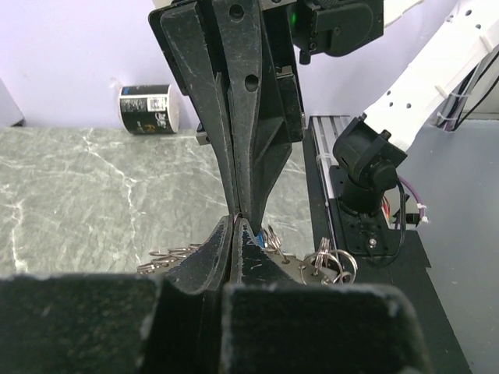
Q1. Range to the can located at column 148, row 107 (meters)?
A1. 0.62 meters

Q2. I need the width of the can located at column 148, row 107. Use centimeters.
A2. 12 centimeters

